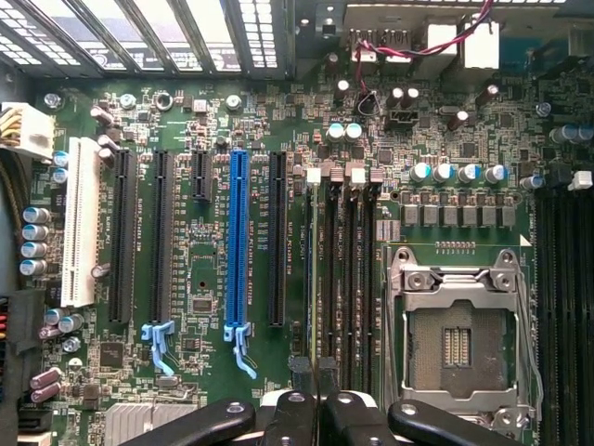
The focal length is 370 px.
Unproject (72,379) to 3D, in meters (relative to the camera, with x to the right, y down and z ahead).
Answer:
(-0.119, 0.081, 0.193)

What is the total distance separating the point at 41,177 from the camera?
0.20m

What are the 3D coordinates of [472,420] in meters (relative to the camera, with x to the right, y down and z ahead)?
(0.091, 0.100, 0.187)

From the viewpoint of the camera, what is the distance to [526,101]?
20.2cm

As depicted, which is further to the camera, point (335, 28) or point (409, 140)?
point (409, 140)

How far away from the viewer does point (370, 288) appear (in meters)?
0.19

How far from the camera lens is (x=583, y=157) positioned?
0.657 feet

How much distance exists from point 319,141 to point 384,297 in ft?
0.30

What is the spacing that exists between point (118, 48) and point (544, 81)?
0.23m

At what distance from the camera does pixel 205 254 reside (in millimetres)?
197

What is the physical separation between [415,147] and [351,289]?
0.09 metres

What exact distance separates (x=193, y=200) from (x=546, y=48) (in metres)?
0.21

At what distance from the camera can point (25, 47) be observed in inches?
6.85

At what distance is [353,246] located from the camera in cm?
19.5

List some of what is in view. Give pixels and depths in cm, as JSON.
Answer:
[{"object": "processor socket", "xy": [458, 345], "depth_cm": 19.2}, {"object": "ram", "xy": [310, 280], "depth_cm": 19.4}]

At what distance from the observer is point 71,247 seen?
0.18 meters
